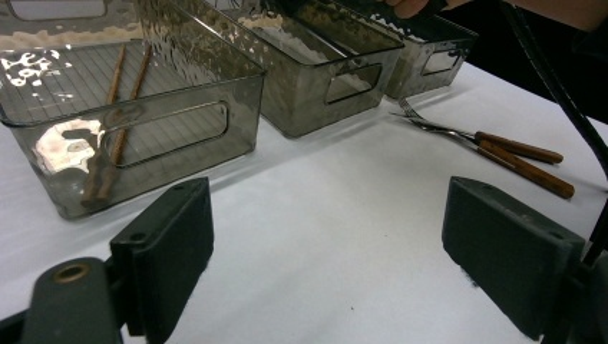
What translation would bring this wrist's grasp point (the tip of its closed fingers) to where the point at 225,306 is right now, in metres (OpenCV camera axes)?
(-0.054, 0.069, 0.063)

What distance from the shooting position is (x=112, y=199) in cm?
20.5

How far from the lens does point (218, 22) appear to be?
31.2 centimetres

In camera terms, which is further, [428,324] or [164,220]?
[428,324]

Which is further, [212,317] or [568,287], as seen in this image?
[212,317]

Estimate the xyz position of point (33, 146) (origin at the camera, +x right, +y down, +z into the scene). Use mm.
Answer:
(-138, -13, 157)

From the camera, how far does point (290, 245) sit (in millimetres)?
214

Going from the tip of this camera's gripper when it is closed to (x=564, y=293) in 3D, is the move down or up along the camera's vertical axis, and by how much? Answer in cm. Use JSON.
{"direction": "down", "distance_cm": 1.7}

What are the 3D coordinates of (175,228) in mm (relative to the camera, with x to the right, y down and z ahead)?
(-30, 13, 74)

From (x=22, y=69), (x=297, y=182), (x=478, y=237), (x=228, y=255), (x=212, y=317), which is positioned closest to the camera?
(x=478, y=237)

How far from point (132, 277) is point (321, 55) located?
414 mm

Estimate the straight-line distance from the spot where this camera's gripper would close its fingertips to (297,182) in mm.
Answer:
149

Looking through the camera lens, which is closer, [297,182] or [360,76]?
[297,182]

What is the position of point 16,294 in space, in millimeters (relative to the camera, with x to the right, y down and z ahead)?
(-149, 64, 161)

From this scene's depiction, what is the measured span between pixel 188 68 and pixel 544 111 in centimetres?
51.6

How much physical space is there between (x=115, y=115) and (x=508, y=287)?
0.631 ft

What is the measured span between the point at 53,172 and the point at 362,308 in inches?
7.64

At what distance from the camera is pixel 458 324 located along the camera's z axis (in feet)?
0.635

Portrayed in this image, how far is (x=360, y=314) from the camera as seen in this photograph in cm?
18.7

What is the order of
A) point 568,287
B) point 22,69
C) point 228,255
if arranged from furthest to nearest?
point 22,69
point 228,255
point 568,287

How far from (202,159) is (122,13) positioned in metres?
0.262

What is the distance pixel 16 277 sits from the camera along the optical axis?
0.548 ft

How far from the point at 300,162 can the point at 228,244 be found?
0.105 m

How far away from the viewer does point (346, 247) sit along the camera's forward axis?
0.729ft

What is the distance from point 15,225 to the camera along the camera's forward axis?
0.188 meters

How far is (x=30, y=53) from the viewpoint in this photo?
0.329 metres

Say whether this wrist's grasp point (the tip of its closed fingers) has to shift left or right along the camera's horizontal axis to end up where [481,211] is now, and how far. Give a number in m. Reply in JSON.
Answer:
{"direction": "right", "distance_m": 0.037}
